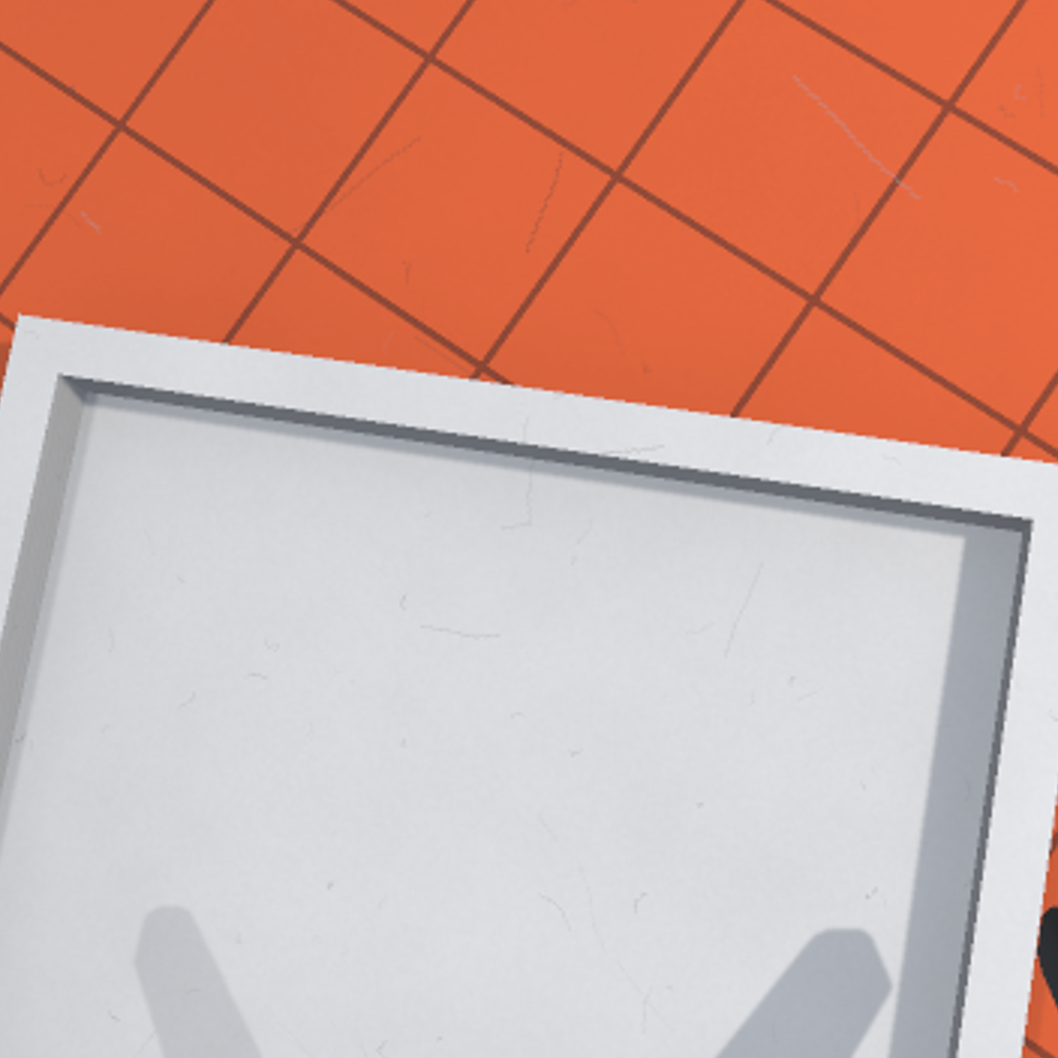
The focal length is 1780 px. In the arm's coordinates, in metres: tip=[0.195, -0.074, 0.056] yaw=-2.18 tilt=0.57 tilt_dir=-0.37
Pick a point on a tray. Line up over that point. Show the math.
Tray: pixel (476, 825)
Spot straight below the gripper: (549, 918)
Offset right in the image ≈ -0.008 m
Offset up in the image ≈ 0.010 m
Image right, in the arm's axes = (cos(yaw), sin(yaw)) = (cos(-2.18), sin(-2.18)) = (-0.572, -0.820)
Image up, in the arm's axes = (-sin(yaw), cos(yaw)) = (0.820, -0.572)
Move = offset right · image right + offset up · image up = -0.008 · (-0.572, -0.820) + 0.010 · (0.820, -0.572) = (0.013, 0.001) m
Goal = tip + move = (0.195, -0.074) + (0.013, 0.001) = (0.208, -0.073) m
Length of the move = √(0.013² + 0.001²) = 0.013 m
Lined up already (within 0.02 m)? 0.013 < 0.02, so yes
